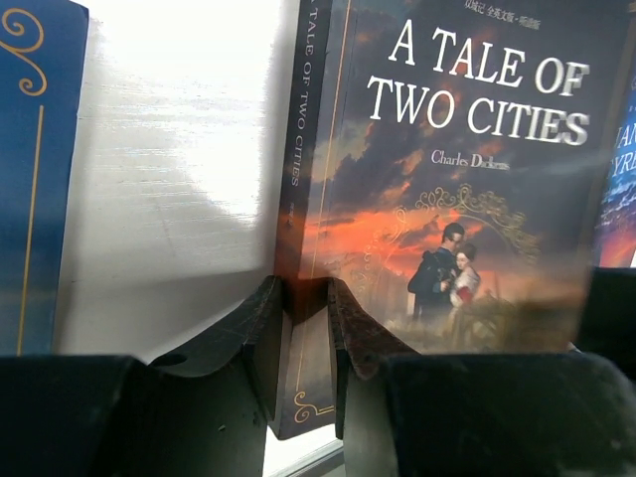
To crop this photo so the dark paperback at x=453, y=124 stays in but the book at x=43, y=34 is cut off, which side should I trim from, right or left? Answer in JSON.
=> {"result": "left"}
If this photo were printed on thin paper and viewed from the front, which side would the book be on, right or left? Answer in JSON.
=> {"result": "left"}
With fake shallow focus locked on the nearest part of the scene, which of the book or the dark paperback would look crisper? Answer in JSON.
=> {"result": "the book"}
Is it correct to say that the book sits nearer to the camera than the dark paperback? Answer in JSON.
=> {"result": "yes"}
